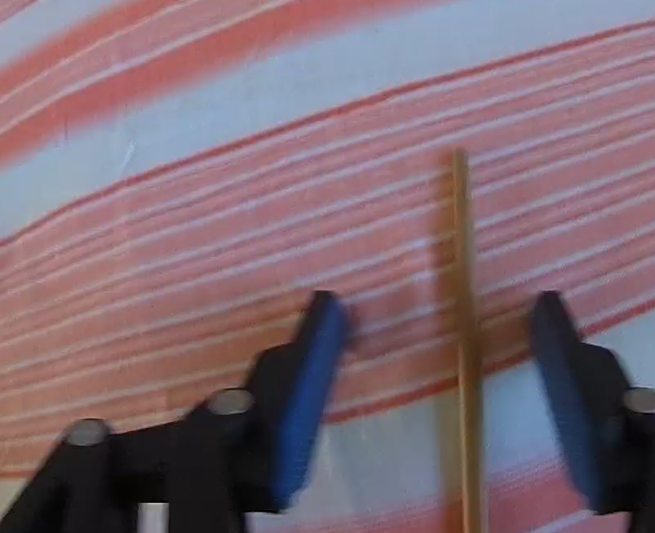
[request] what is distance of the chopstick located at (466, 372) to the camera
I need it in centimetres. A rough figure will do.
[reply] approx. 12 centimetres
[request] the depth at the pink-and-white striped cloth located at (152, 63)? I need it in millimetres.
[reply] approx. 155 millimetres
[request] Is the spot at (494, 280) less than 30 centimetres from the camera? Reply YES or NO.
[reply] YES
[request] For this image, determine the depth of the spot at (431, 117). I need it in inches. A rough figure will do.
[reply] approx. 5 inches
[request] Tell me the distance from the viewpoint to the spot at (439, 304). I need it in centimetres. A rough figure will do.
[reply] approx. 12 centimetres
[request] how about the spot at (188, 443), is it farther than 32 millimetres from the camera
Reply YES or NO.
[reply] YES
